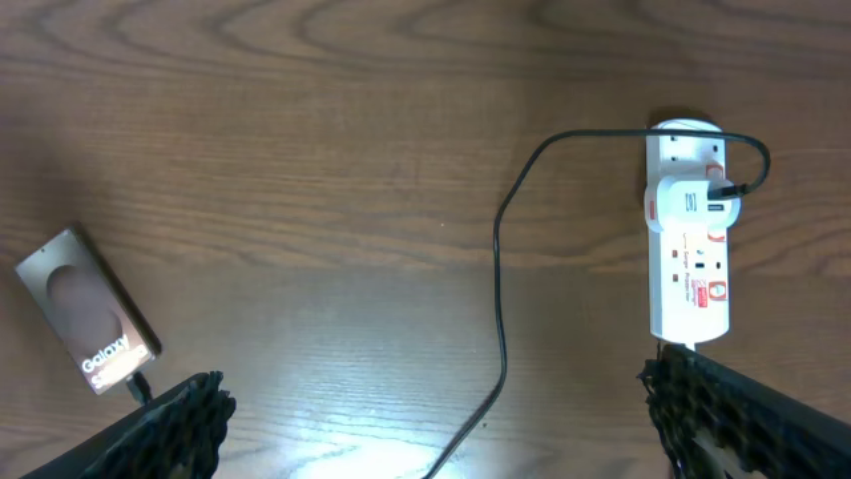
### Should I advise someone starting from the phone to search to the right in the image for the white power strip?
Yes.

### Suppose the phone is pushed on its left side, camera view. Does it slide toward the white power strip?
Yes.

